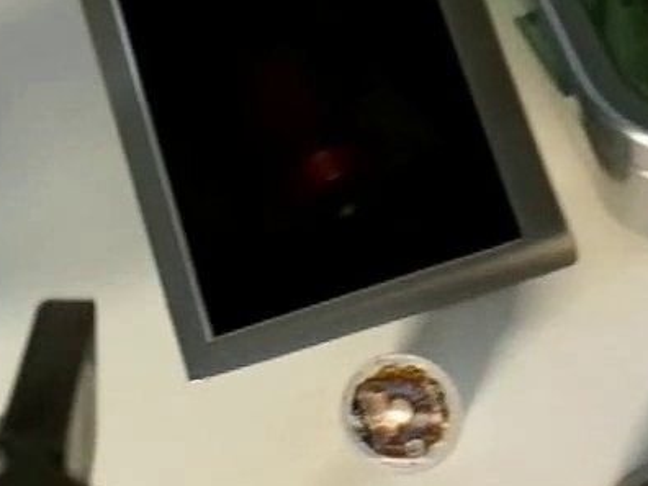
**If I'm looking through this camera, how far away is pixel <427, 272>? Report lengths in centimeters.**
That's 55.9 centimeters.

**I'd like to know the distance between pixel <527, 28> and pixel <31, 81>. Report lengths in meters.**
About 0.324 meters.

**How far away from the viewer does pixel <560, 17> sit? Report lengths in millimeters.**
It's roughly 335 millimeters from the lens.

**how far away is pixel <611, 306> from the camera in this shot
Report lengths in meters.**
Somewhere near 0.540 meters.

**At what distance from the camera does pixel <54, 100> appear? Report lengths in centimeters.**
61.6 centimeters from the camera.

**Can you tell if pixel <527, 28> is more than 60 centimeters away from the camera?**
No

